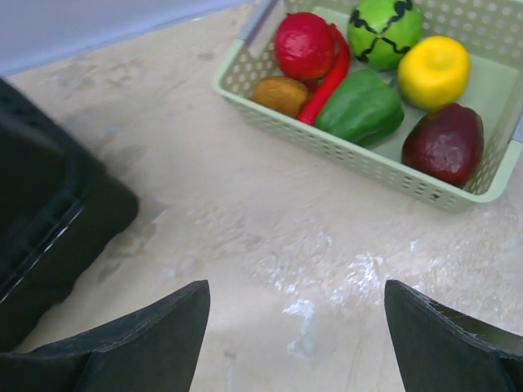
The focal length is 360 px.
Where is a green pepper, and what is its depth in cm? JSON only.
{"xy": [361, 114], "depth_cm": 34.6}
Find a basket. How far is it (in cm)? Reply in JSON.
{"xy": [513, 33], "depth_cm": 36.4}
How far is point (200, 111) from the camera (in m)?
0.45
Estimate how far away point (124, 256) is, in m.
0.41
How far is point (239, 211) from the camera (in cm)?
40.8
